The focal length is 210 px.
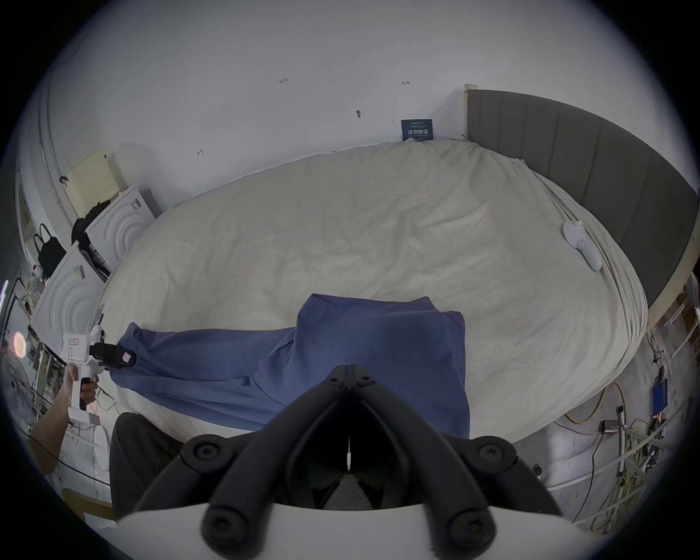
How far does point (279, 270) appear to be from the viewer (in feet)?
1.184

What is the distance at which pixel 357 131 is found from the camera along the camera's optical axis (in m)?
0.929

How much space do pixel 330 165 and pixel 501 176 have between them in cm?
60.0

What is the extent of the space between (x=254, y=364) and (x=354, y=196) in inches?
16.97

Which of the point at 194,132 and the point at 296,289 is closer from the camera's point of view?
the point at 296,289

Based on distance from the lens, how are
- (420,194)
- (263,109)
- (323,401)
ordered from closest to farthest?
(323,401), (420,194), (263,109)

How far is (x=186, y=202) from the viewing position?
942mm

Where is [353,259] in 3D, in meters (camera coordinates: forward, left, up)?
(0.347, -0.006, 0.035)

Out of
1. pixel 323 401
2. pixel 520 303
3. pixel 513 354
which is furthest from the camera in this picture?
pixel 520 303

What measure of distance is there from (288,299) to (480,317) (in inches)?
11.15

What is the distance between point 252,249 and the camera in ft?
1.375

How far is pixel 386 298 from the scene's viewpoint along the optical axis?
288 millimetres

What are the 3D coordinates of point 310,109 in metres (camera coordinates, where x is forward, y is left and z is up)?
(0.825, 0.208, 0.891)

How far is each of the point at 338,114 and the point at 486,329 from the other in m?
1.147

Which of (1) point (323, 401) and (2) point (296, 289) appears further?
(2) point (296, 289)

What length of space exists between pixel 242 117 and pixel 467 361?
4.500 ft

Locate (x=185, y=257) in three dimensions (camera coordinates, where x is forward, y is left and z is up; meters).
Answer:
(0.475, 0.479, 0.067)

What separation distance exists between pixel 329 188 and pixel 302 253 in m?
0.273

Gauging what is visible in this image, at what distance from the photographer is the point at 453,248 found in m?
0.326

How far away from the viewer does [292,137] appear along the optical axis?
36.76 inches

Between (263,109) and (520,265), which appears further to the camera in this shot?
(263,109)

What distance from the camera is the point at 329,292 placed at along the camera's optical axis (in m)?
0.311

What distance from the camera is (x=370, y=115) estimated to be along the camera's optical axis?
860mm
